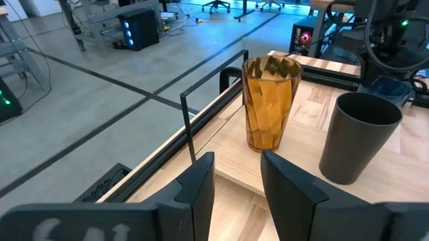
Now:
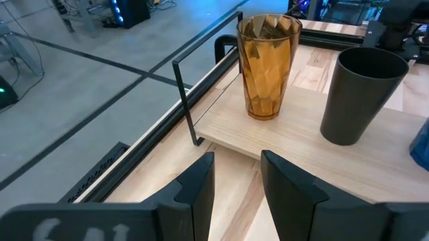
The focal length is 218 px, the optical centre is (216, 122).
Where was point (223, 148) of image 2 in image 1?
[223, 179]
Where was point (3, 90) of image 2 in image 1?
[9, 102]
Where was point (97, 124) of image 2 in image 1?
[97, 141]
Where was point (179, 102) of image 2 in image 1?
[182, 129]
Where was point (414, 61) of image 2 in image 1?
[410, 103]
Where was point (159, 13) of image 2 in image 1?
[168, 38]
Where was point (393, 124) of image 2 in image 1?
[391, 165]
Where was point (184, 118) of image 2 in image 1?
[186, 145]
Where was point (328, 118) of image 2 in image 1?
[327, 156]
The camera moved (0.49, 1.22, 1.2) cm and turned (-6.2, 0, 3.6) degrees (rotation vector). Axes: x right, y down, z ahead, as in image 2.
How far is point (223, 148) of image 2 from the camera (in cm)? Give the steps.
In image 1: (223, 179)
Lens distortion: small
With the camera's turn undone = (223, 179) rotated by (6.2, 0, -3.6) degrees = (226, 154)
Disparity in y = 154 − 148 = 6 px, too small to triangulate
Estimated depth ≈ 40.9 cm
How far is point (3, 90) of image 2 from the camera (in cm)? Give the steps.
In image 1: (9, 102)
Lens distortion: small
With the camera's turn undone = (9, 102) rotated by (6.2, 0, -3.6) degrees = (5, 91)
Disparity in x = 5 − 3 = 2 px, too small to triangulate
Estimated depth ≈ 192.8 cm
